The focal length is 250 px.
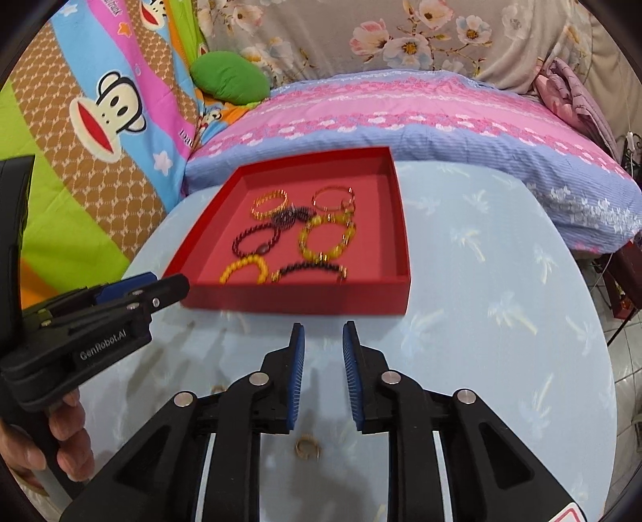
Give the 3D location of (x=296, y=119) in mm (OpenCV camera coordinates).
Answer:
(-64, -369, 529)

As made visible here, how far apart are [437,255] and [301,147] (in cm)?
32.5

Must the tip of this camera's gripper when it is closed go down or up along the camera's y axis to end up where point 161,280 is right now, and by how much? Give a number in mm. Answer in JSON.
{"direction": "up", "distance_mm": 30}

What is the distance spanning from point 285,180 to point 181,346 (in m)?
0.29

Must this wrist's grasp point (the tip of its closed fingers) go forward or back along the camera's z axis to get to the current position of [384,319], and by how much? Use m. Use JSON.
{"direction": "forward", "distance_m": 0.073}

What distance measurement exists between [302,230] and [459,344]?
0.683 ft

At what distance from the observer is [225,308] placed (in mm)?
236

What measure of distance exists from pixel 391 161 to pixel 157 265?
1.211 ft

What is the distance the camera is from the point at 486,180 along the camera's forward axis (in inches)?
11.81

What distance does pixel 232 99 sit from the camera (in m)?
0.72

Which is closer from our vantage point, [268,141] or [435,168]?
[435,168]

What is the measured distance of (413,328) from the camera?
0.629 feet

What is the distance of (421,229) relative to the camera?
10.26 inches

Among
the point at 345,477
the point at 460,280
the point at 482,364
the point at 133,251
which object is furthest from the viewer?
the point at 133,251

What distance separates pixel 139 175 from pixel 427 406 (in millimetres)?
546

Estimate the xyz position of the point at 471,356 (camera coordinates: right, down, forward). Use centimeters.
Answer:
(11.8, 6.8, 16.3)

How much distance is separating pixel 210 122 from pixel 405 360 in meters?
0.79

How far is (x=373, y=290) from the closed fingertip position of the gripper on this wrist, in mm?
62

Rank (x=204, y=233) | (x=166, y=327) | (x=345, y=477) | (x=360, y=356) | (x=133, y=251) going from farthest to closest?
(x=133, y=251)
(x=204, y=233)
(x=166, y=327)
(x=345, y=477)
(x=360, y=356)

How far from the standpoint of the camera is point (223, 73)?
2.130ft

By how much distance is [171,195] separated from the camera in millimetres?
457

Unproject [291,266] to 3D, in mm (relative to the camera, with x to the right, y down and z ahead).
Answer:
(-32, -4, 257)

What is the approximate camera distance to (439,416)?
6.2 centimetres

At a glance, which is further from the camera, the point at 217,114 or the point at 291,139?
the point at 217,114

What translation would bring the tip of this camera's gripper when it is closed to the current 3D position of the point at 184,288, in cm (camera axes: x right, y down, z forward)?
(-9.8, -2.4, 2.7)

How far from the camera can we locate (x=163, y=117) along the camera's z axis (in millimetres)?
424

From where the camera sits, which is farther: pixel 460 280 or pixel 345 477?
pixel 460 280
